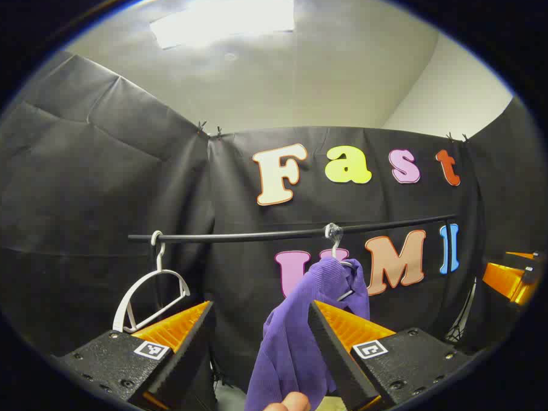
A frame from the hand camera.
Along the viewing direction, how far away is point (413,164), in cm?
82.4cm.
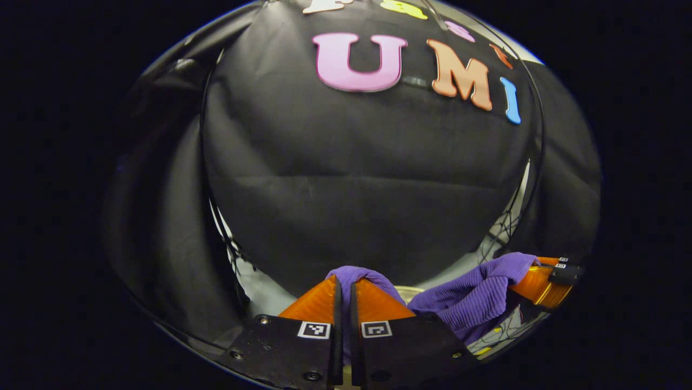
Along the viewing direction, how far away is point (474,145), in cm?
44.0cm.
